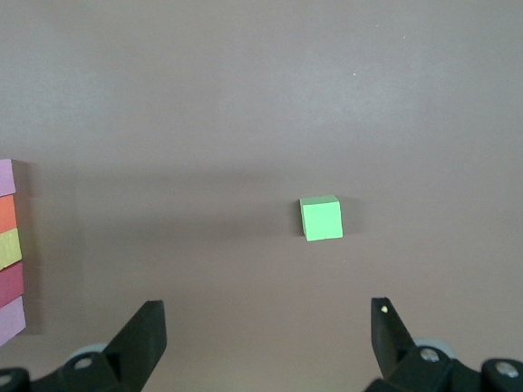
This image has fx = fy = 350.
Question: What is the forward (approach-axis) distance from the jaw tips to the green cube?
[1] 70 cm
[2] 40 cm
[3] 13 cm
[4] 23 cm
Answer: [2]

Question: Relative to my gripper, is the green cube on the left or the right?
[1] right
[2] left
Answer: [1]

